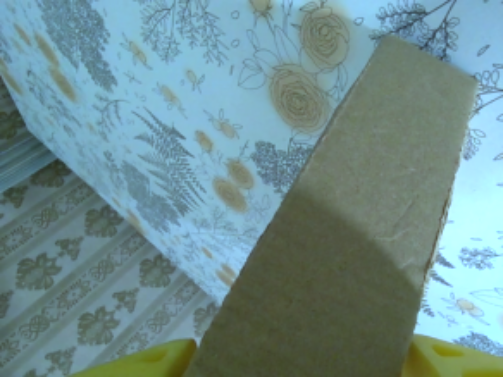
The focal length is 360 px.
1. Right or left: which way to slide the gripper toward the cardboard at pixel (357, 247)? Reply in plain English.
right
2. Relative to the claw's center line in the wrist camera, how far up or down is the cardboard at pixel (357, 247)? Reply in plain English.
Approximately 2.9 cm up.
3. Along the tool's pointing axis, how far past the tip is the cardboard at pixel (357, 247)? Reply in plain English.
The cardboard at pixel (357, 247) is 0.6 cm ahead.
